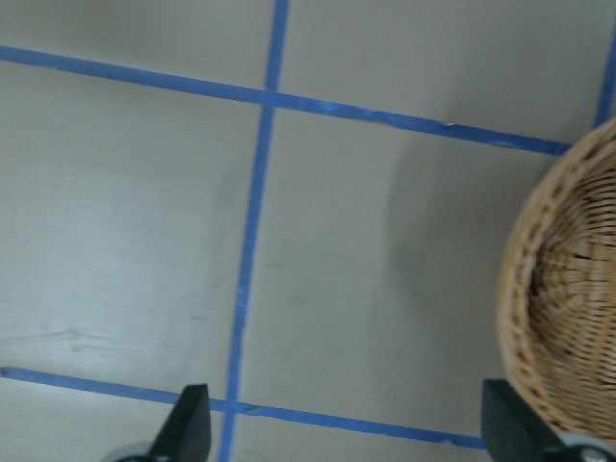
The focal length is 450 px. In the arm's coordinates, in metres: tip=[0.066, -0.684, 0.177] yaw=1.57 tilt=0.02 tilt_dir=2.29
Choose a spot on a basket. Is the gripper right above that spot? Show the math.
Basket: at (556, 289)
Going straight down, the gripper lands at: (323, 284)
Error right in the image ≈ 0.176 m
Error up in the image ≈ -0.008 m
Image right, in the arm's axes = (cos(yaw), sin(yaw)) = (cos(1.57), sin(1.57)) = (0.001, 1.000)
Image up, in the arm's axes = (-sin(yaw), cos(yaw)) = (-1.000, 0.001)
Move = error right × image right + error up × image up = 0.176 × (0.001, 1.000) + (-0.008) × (-1.000, 0.001) = (0.008, 0.176) m
Goal = tip + move = (0.066, -0.684) + (0.008, 0.176) = (0.074, -0.508) m
Length of the move = √(0.008² + 0.176²) = 0.176 m
Lined up (within 0.02 m)? 0.176 ≥ 0.02, so no
